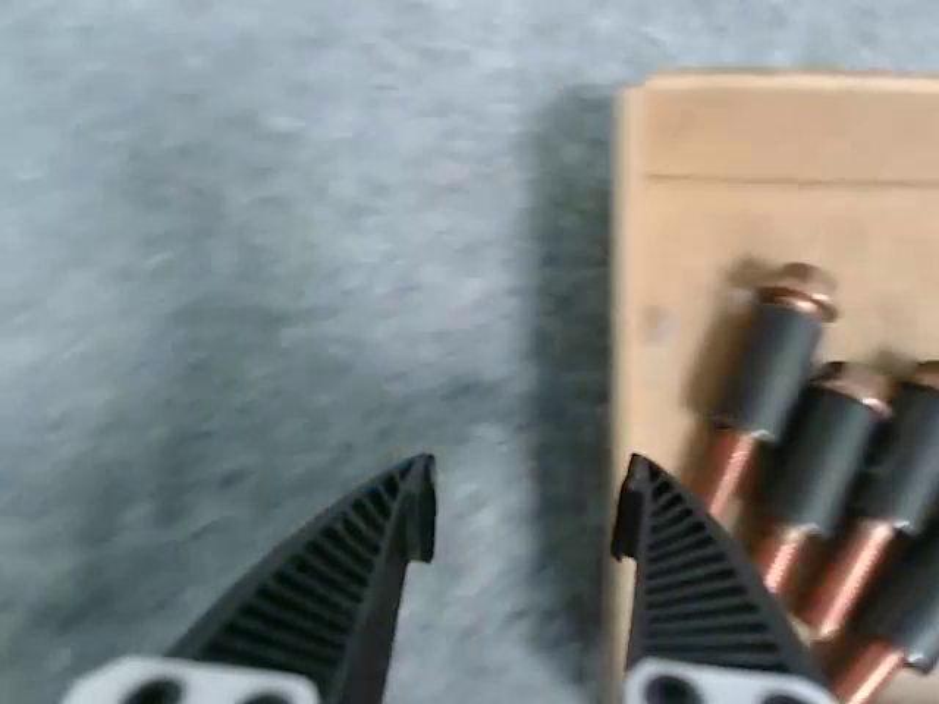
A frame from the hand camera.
Give the 3D coordinates of the copper bolt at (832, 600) relative to the camera origin, in inches, with the axis convention x right, y up, z backward. Answer: (3.3, -2.3, -6.3)
